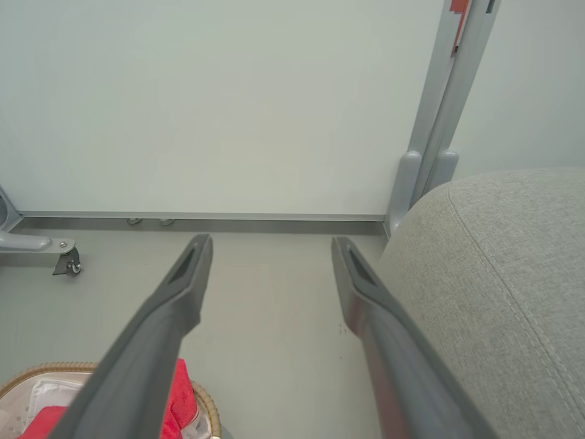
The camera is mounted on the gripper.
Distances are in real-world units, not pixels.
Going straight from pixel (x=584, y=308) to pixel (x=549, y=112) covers 50.5 cm.
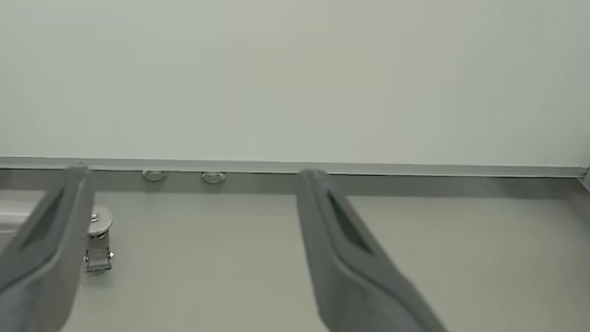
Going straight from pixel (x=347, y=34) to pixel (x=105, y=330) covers 46.2 cm.
